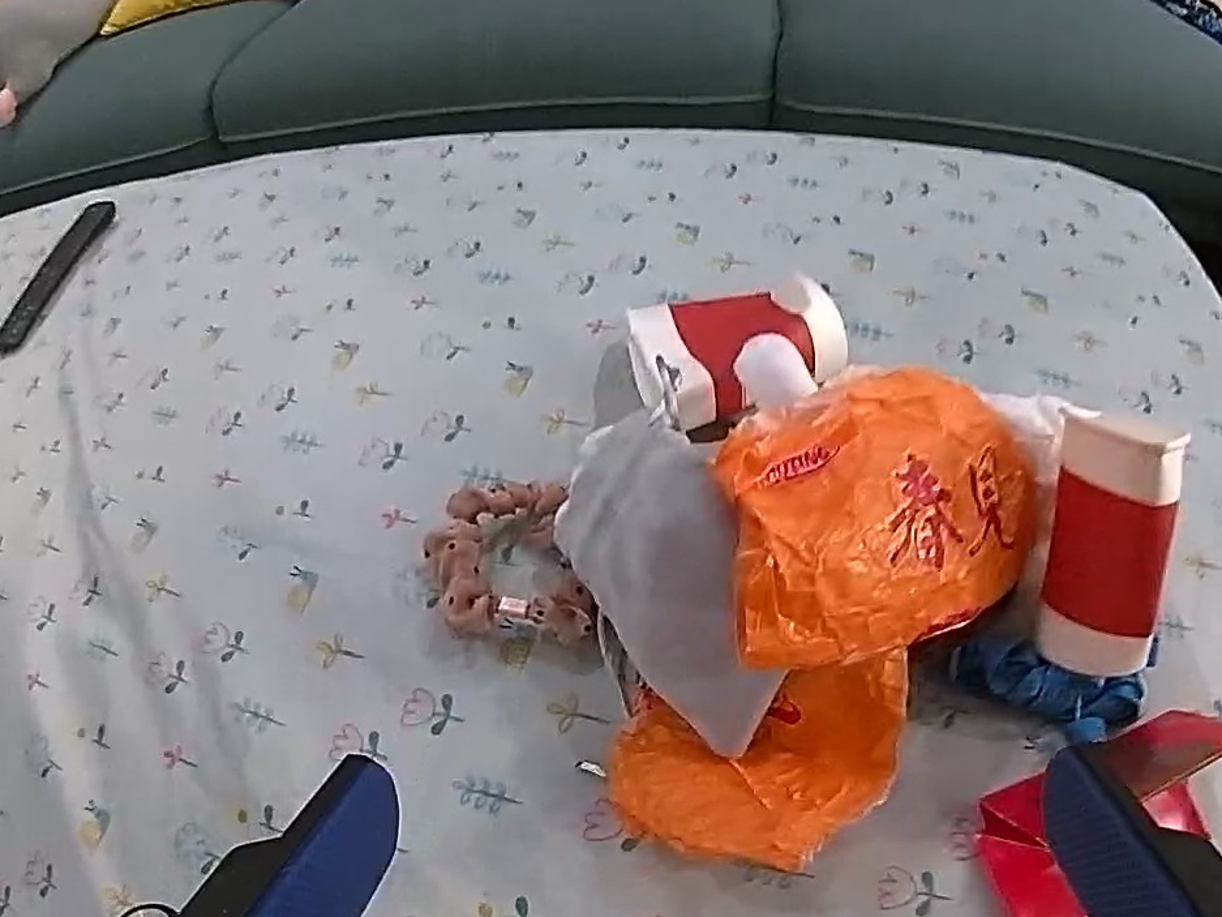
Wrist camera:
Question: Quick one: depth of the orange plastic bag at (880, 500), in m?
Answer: ~0.219 m

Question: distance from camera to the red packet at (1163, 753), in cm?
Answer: ~23.0 cm

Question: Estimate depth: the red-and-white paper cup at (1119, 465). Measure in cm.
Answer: ~22.1 cm

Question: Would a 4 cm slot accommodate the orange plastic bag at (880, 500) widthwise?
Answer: No

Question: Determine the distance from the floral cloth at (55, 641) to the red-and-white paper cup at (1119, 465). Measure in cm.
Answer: ~42.8 cm

